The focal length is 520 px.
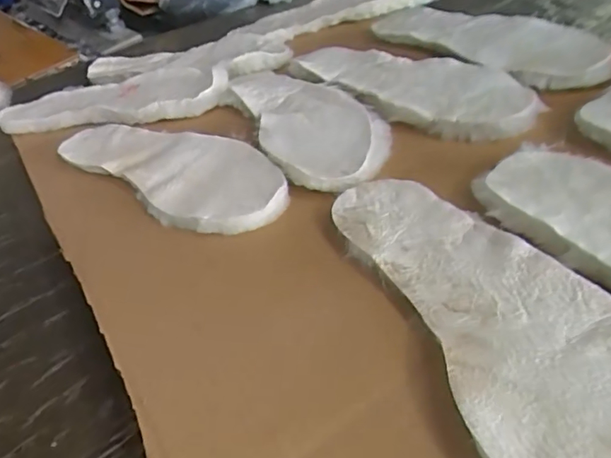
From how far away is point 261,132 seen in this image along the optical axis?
1.544 feet

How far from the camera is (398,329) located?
0.29 m

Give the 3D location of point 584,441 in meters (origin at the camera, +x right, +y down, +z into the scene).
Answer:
(0.110, 0.084, 0.206)

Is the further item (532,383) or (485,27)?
(485,27)

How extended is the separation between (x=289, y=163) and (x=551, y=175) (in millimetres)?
187

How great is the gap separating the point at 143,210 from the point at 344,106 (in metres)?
0.20

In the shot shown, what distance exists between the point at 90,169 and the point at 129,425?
0.817 ft

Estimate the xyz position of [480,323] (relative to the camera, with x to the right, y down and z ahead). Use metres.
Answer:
(0.088, 0.047, 0.263)

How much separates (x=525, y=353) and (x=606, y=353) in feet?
0.11

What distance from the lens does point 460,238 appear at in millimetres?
315

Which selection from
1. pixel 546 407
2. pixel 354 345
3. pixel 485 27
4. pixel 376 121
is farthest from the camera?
pixel 485 27

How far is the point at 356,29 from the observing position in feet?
2.27

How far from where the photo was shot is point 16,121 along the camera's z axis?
608 mm

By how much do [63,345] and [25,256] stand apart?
0.398 feet

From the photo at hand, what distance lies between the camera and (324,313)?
0.31 m

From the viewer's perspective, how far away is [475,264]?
29.2cm

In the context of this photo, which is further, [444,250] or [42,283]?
[42,283]

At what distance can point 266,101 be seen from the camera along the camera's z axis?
531 mm

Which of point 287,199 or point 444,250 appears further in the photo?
point 287,199

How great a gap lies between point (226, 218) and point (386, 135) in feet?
0.49

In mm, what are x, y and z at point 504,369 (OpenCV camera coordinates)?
(90, 64, 238)

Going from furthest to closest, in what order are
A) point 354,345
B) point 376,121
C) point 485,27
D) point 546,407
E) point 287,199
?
point 485,27, point 376,121, point 287,199, point 354,345, point 546,407

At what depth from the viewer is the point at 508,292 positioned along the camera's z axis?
0.891ft
